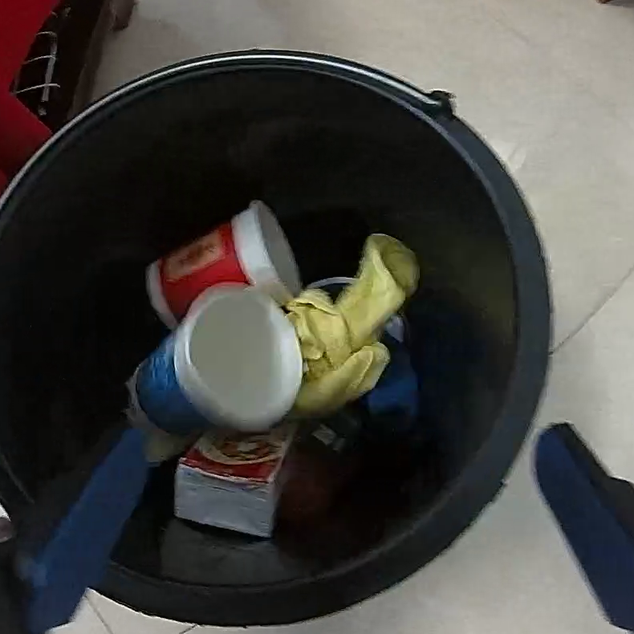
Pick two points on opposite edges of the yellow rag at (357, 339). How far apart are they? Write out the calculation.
Actual span ≈ 6.2 cm
Endpoints: (316, 289), (382, 369)
Span in the image = √((382 − 316)² + (369 − 289)²) = 104 px
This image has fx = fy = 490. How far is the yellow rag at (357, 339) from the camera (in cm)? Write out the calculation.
Depth = focal length × actual span / span in the image = 490 × 6.2 / 104 = 29.2 cm
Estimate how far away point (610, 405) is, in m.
0.396
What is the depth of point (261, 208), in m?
0.290
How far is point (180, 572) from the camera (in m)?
0.148
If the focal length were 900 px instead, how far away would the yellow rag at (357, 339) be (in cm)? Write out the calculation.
Depth = focal length × actual span / span in the image = 900 × 6.2 / 104 = 53.7 cm
